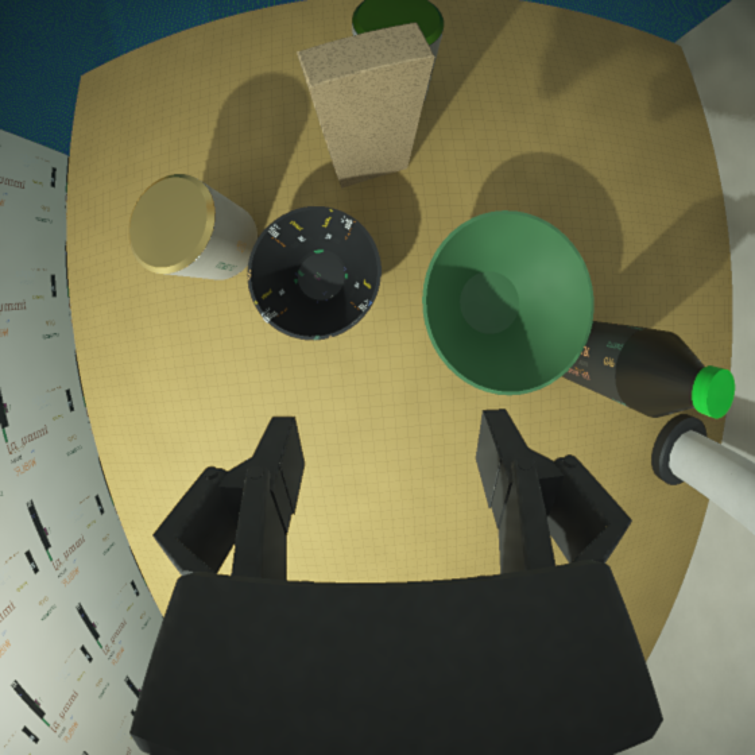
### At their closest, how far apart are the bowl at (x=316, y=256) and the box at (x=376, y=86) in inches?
Approximately 1.3 inches.

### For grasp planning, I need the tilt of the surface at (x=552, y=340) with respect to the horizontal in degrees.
Approximately 59 deg.

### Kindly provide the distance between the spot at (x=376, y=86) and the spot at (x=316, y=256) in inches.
Approximately 7.2 inches.

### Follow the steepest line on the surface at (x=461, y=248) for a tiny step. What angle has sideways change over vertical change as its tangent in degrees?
Approximately 31 deg.

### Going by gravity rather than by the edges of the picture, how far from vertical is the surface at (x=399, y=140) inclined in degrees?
Approximately 0 deg.

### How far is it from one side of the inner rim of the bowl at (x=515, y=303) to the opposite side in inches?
Approximately 5.4 inches.

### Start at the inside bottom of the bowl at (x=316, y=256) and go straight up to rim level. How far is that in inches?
Approximately 1.9 inches.

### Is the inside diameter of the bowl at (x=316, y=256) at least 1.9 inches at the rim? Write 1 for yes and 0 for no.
1

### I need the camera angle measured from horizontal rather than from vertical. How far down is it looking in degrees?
Approximately 79 deg.

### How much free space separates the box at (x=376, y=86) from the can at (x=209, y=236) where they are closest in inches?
Approximately 3.4 inches.

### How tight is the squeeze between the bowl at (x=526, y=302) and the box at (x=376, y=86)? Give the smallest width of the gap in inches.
Approximately 3.0 inches.

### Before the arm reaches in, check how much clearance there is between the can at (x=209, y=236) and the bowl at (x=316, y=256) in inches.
Approximately 0.6 inches.

